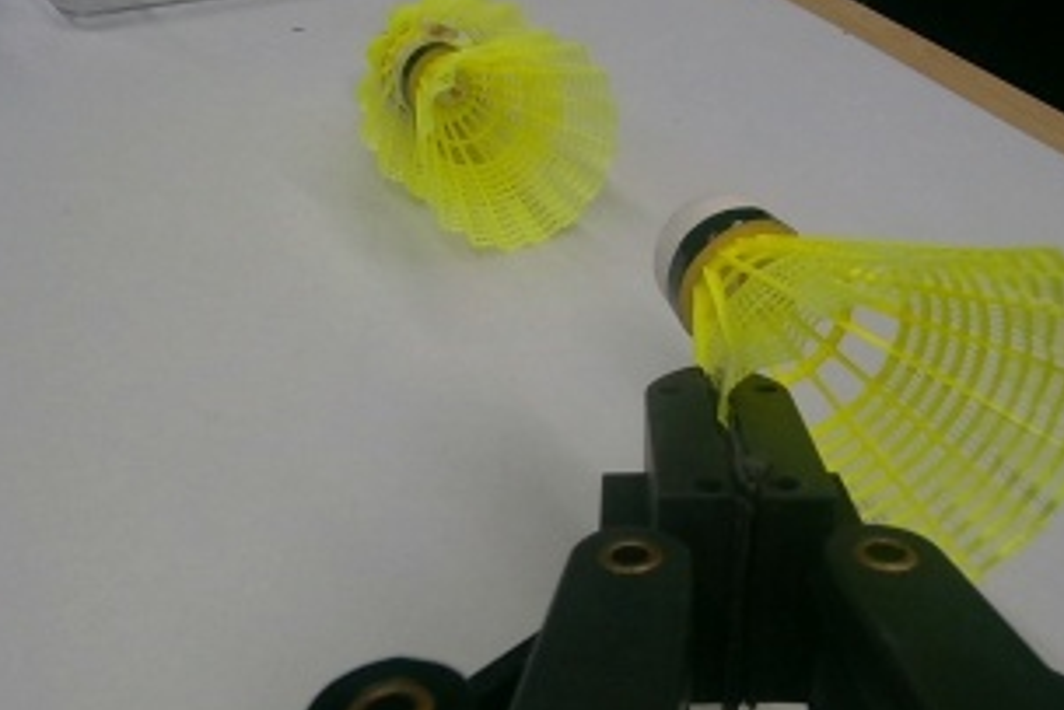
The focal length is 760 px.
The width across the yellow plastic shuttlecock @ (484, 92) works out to 8 cm.
